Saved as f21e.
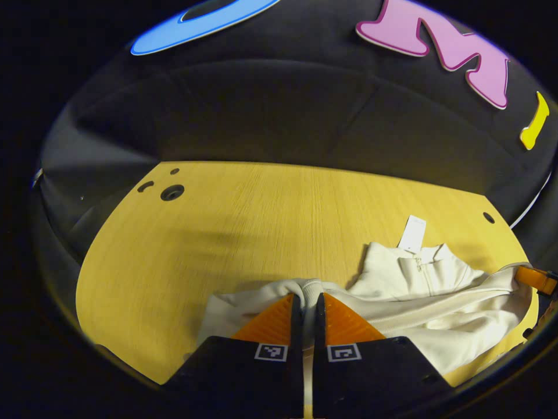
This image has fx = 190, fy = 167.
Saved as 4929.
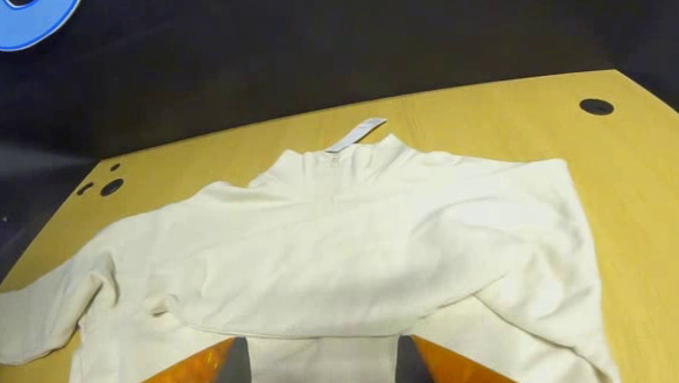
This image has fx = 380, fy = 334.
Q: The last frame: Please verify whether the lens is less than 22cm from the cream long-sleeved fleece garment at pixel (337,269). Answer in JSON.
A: {"value": false}
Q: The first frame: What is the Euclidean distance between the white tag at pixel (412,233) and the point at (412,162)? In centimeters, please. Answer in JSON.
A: {"value_cm": 19.0}
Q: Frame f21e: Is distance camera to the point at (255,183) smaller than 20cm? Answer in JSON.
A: {"value": false}
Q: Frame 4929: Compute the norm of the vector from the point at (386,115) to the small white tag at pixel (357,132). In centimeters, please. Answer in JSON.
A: {"value_cm": 6.9}
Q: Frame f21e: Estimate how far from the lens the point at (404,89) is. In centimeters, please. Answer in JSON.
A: {"value_cm": 18.3}
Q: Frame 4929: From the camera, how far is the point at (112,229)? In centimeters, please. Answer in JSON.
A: {"value_cm": 50.0}
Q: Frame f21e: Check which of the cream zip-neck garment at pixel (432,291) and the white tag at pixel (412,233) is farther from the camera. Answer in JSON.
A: {"value": "white tag"}
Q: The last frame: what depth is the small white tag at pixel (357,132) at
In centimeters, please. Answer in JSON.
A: {"value_cm": 55.5}
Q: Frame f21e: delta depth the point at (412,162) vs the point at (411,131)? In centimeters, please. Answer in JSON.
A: {"value_cm": 6.5}
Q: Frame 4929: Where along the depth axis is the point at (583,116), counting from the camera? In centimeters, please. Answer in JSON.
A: {"value_cm": 45.5}
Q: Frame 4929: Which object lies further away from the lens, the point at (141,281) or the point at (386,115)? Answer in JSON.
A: {"value": "point at (386,115)"}
